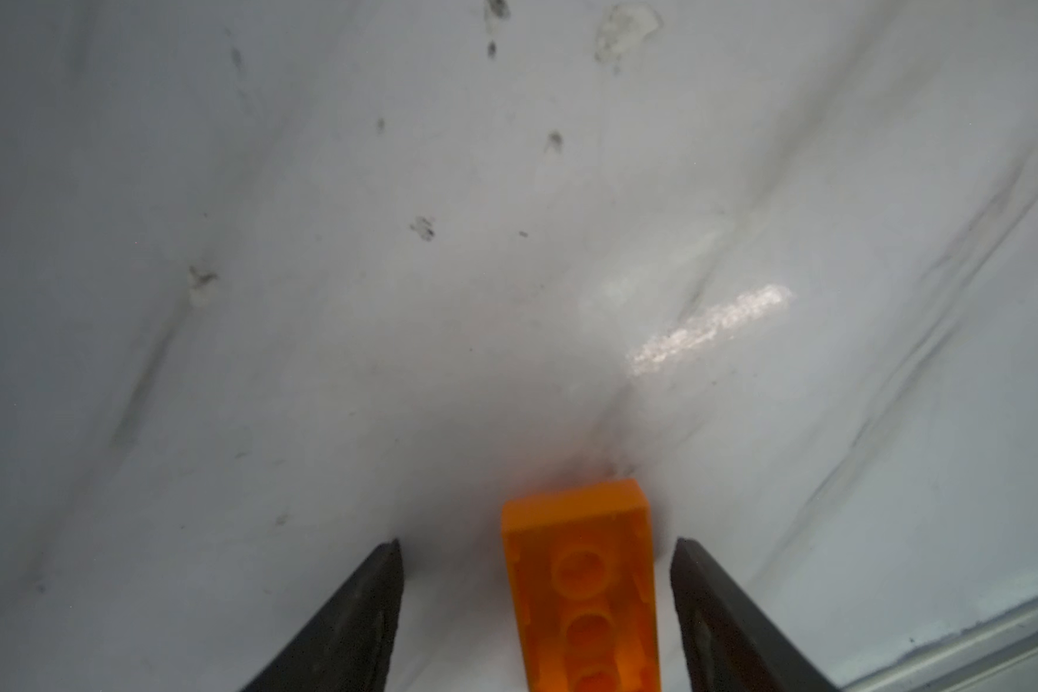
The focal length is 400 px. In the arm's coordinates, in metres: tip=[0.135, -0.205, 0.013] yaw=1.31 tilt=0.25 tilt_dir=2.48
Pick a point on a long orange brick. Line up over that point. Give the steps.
Long orange brick: at (582, 595)
Spot straight below the gripper: (540, 564)
Offset right in the picture: about 0.007 m
Offset up in the picture: about 0.004 m
Picture right, in the arm's axes = (cos(yaw), sin(yaw)) = (cos(1.31), sin(1.31)) = (0.258, 0.966)
Picture up, in the arm's axes = (-sin(yaw), cos(yaw)) = (-0.966, 0.258)
Move = offset right * picture right + offset up * picture up = 0.007 * (0.258, 0.966) + 0.004 * (-0.966, 0.258) = (-0.002, 0.008) m
New position = tip + move = (0.135, -0.205) + (-0.002, 0.008) = (0.133, -0.197) m
Length of the move = sqrt((-0.002)^2 + 0.008^2) = 0.008 m
Lined up before moving (within 0.02 m)? 0.008 < 0.02, so yes
